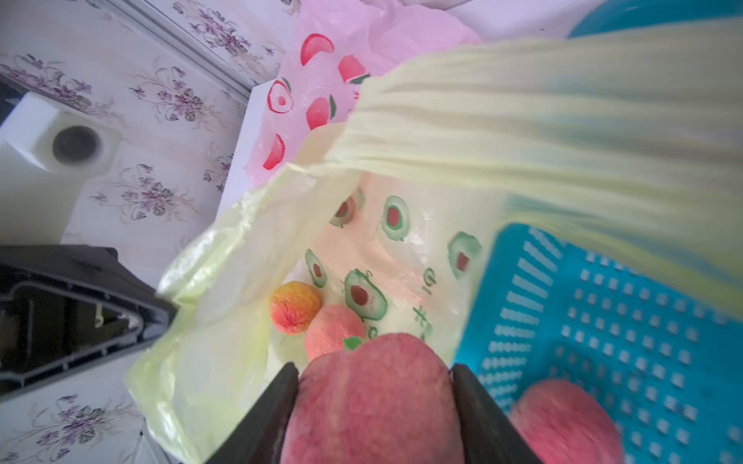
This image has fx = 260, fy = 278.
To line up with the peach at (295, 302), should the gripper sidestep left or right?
Left
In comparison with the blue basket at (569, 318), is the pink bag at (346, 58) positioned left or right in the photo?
Left
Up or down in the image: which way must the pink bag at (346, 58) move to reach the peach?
Down
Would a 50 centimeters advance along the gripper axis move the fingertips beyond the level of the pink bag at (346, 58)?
Yep
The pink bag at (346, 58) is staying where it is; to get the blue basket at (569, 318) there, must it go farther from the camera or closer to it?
Farther
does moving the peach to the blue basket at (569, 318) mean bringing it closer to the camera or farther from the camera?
Closer
